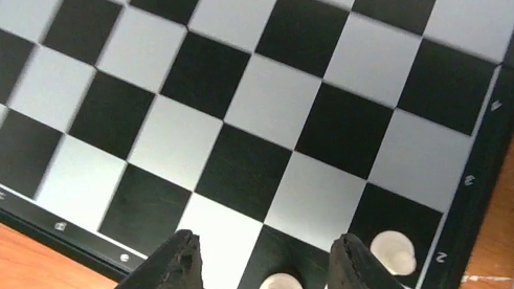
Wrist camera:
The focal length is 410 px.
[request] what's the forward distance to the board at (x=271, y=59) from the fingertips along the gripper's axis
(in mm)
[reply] 95 mm in the pointing direction.
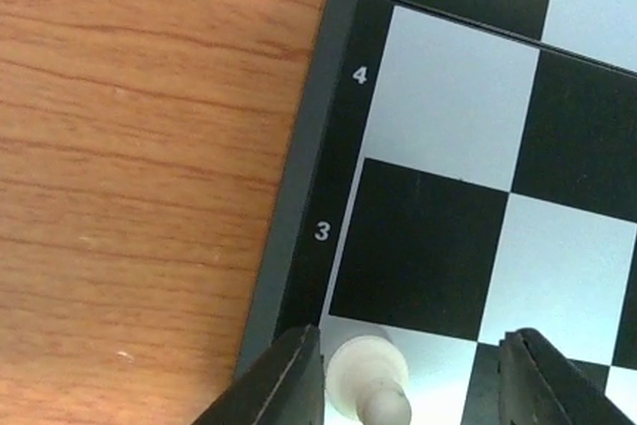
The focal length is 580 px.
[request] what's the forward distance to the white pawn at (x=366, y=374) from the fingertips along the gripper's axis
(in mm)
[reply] 7 mm in the pointing direction.
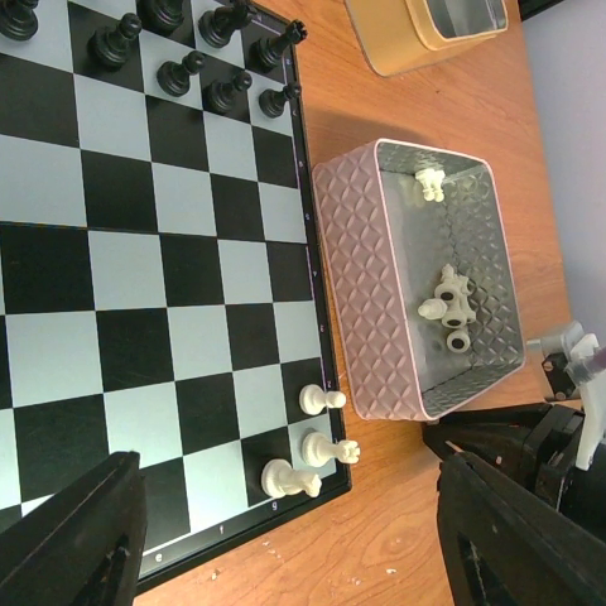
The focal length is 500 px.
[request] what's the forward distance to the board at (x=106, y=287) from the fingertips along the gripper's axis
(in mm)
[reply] 106 mm in the pointing direction.
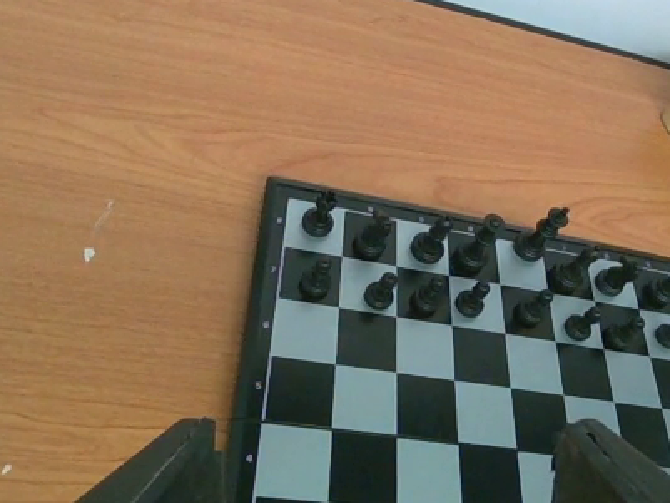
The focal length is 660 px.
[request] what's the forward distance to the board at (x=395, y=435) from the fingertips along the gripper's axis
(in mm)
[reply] 168 mm in the pointing direction.
